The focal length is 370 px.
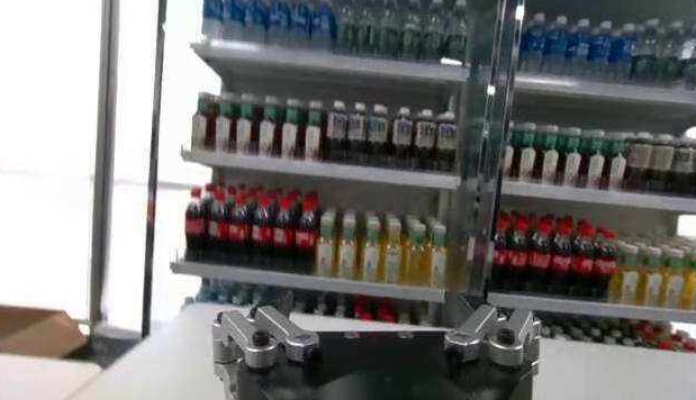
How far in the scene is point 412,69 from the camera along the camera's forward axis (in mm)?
1166

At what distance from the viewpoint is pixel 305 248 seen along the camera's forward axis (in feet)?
3.910

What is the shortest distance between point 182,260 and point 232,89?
74.2 cm

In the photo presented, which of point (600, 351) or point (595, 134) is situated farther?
point (595, 134)

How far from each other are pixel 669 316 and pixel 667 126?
765 mm

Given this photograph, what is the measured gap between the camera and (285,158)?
3.961 ft

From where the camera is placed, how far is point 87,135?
72.44 inches

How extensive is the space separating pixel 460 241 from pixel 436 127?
1.234ft

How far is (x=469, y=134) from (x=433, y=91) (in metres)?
0.277

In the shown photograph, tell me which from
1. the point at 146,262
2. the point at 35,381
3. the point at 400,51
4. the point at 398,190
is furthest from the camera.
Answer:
the point at 398,190

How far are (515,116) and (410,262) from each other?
74.9cm

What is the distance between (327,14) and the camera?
3.989ft

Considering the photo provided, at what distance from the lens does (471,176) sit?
1100mm

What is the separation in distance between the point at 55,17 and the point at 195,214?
1.460 meters

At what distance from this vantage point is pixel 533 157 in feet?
3.950

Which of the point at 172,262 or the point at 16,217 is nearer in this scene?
the point at 172,262

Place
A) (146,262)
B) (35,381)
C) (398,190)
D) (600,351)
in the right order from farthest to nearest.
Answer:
1. (398,190)
2. (146,262)
3. (600,351)
4. (35,381)

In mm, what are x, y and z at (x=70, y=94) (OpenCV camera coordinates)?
(-1375, -519, 1833)

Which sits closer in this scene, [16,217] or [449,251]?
[449,251]

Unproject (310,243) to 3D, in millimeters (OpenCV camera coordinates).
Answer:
(-119, 139, 1188)

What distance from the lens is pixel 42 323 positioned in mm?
1679

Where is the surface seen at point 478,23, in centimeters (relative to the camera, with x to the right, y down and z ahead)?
(40.2, -54.4, 114.6)

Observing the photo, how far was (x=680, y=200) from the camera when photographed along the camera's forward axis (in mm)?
1149
